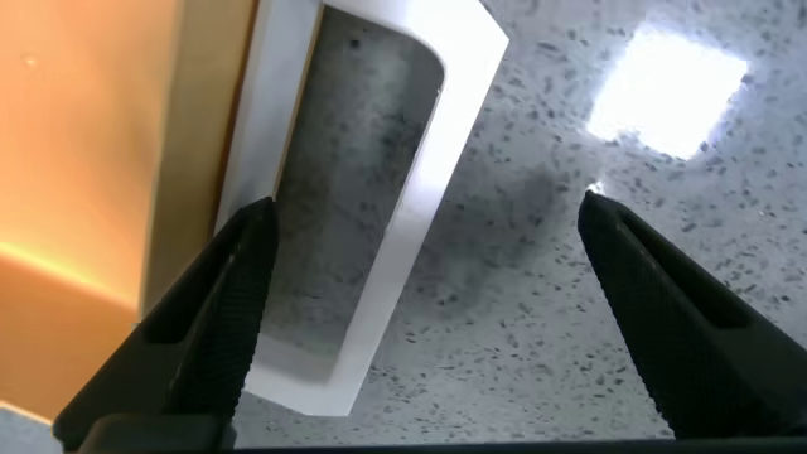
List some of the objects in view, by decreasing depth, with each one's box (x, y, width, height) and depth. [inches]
- orange box: [0, 0, 255, 421], 5.7 in
- white plastic frame: [217, 0, 291, 416], 4.2 in

